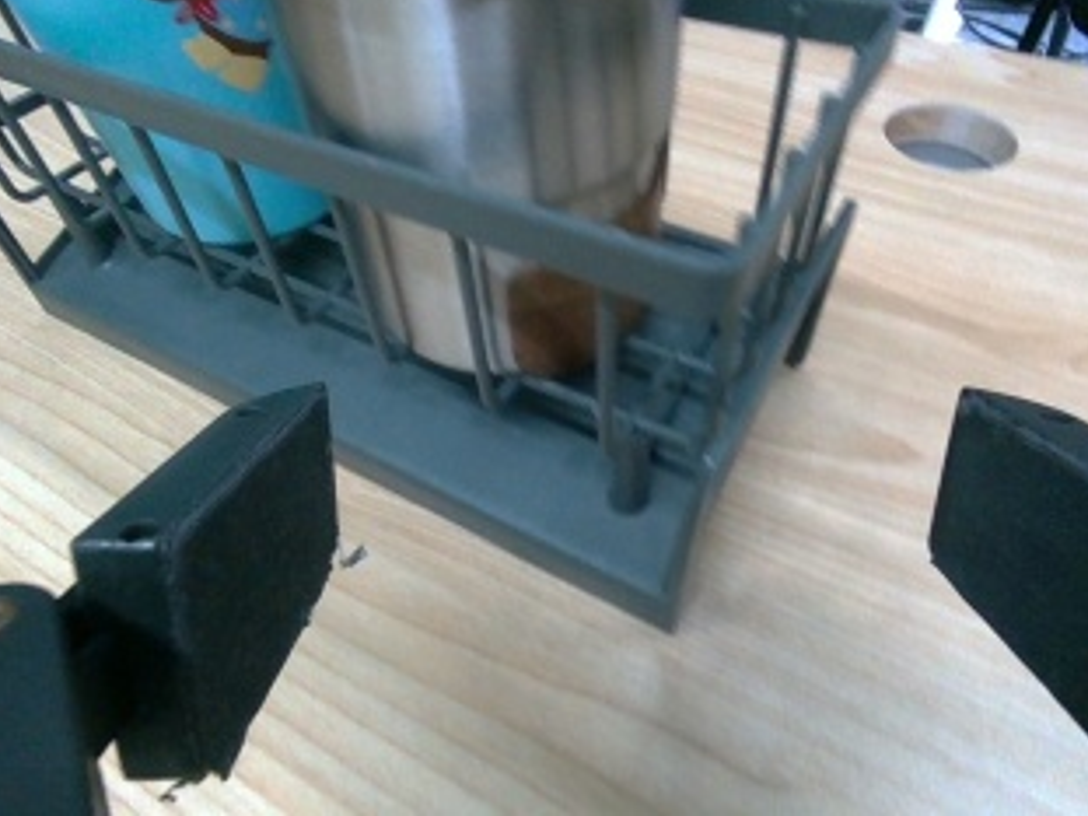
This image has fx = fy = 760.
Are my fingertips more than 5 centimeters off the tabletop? Yes
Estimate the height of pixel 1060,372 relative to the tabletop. ~0 centimeters
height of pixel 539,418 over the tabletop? ~2 centimeters
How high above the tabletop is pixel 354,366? ~2 centimeters
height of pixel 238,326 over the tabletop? ~2 centimeters
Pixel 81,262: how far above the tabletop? ~2 centimeters
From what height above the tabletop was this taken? ~17 centimeters
